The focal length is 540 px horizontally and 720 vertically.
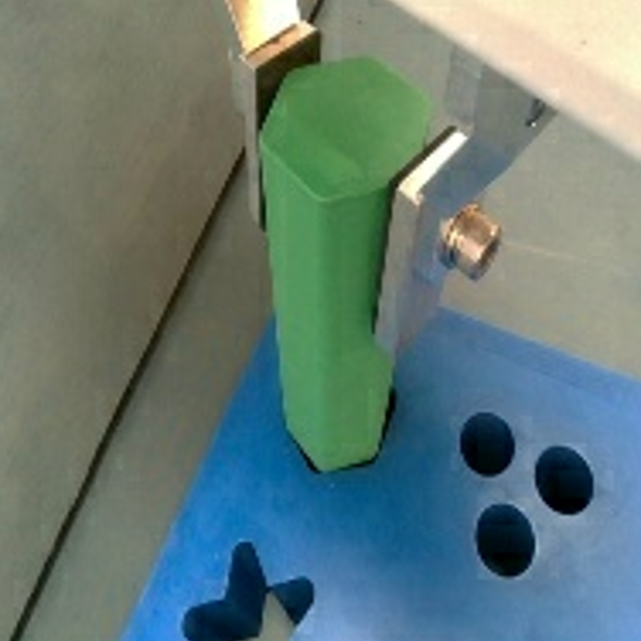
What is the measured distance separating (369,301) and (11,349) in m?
0.19

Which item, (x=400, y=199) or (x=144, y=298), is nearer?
(x=400, y=199)

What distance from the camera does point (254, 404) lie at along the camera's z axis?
0.684 feet

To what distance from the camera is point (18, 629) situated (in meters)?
0.23

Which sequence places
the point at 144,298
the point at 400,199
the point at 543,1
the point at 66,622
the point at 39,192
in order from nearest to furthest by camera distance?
1. the point at 543,1
2. the point at 400,199
3. the point at 66,622
4. the point at 39,192
5. the point at 144,298

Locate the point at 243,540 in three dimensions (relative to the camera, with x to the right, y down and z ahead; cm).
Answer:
(-2.7, 5.8, 18.4)

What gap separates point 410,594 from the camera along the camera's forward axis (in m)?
0.17

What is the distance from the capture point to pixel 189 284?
31.0 centimetres

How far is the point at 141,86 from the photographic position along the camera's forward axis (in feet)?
1.00

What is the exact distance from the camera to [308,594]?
178mm

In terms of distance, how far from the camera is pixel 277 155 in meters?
0.12

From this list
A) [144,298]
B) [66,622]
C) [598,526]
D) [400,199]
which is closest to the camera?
[400,199]

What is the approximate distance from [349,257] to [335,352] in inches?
1.11

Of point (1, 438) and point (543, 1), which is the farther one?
point (1, 438)

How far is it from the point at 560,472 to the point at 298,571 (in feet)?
0.32

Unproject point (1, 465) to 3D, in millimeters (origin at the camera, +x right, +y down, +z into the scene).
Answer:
(-147, 50, 237)

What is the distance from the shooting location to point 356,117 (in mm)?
125

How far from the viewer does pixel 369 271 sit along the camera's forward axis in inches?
5.04

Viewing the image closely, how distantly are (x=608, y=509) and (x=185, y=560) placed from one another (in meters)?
0.14

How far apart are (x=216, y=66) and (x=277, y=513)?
0.23 meters

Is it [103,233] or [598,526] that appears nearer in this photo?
[598,526]

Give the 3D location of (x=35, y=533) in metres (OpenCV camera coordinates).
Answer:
(-0.134, 0.075, 0.242)

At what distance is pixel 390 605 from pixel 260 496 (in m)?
0.05
